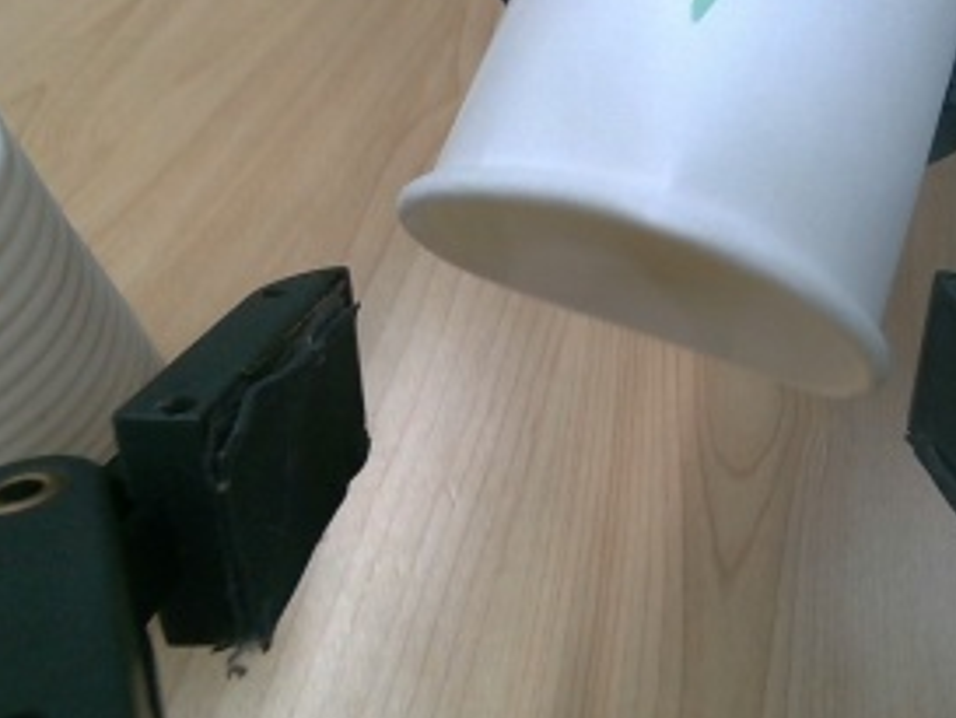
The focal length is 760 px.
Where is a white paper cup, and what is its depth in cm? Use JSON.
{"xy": [670, 183], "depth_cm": 7.1}
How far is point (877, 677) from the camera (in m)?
0.178
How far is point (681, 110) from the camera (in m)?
0.073
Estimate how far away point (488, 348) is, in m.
0.231
